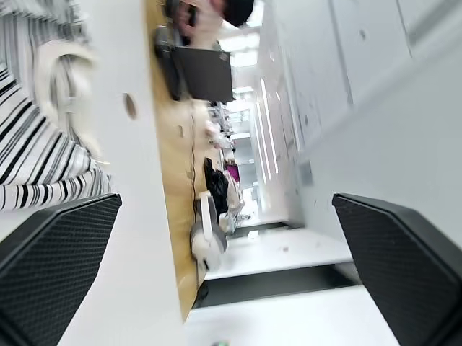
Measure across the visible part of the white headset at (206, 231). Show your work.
Actual size ≈ 9.6 cm
Edges: (190, 236), (220, 228)
Size in pixels = √((220 - 190)² + (236 - 228)²) = 31 px
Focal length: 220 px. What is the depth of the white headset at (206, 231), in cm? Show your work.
Distance = focal length × actual size / size in pixels = 220 × 9.6 / 31 = 68.1 cm
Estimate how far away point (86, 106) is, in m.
0.285
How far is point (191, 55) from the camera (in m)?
0.882
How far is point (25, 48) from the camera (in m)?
0.191
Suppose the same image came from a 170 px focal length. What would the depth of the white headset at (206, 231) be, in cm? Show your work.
Distance = focal length × actual size / size in pixels = 170 × 9.6 / 31 = 52.6 cm
